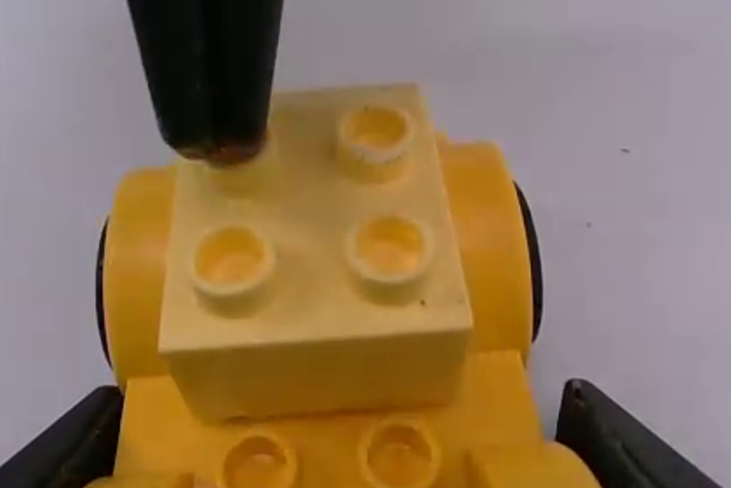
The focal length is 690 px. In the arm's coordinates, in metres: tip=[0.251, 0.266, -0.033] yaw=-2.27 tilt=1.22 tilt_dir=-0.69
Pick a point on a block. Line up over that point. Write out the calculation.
Block: pixel (315, 361)
Where the gripper would land: (343, 424)
Offset right in the picture ≈ -0.003 m
Offset up in the picture ≈ -0.004 m
Picture right, in the arm's axes = (cos(yaw), sin(yaw)) = (cos(-2.27), sin(-2.27)) = (-0.644, -0.765)
Picture up, in the arm's axes = (-sin(yaw), cos(yaw)) = (0.765, -0.644)
Move = offset right × picture right + offset up × picture up = -0.003 × (-0.644, -0.765) + (-0.004) × (0.765, -0.644) = (-0.001, 0.005) m
Target = tip + move = (0.251, 0.266) + (-0.001, 0.005) = (0.250, 0.271) m
Length of the move = √((-0.001)² + 0.005²) = 0.005 m
Lined up before the move (within 0.02 m)? 0.005 < 0.02, so yes
